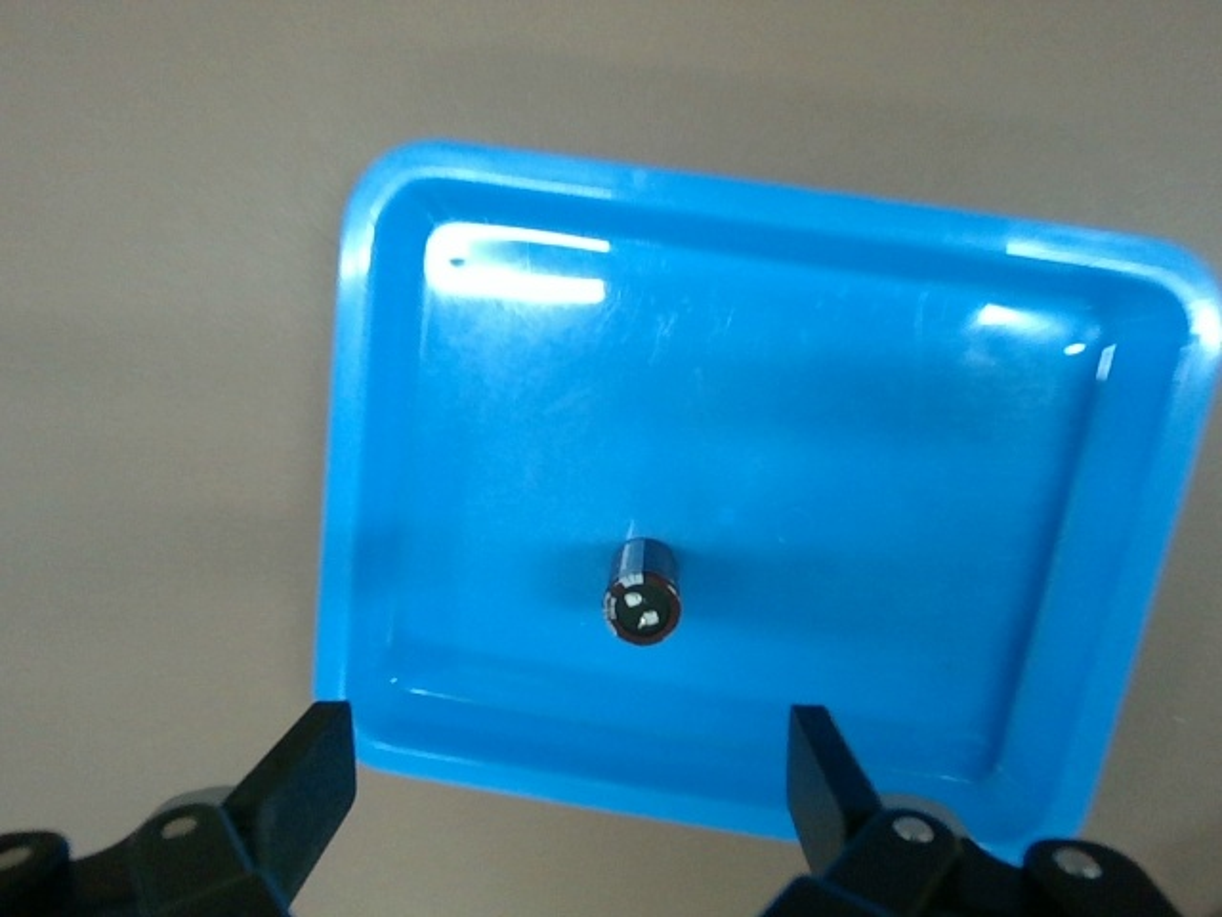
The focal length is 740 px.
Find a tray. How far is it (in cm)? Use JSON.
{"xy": [860, 478], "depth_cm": 32.0}
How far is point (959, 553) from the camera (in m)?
0.323
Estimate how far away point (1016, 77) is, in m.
0.288
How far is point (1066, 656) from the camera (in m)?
0.307
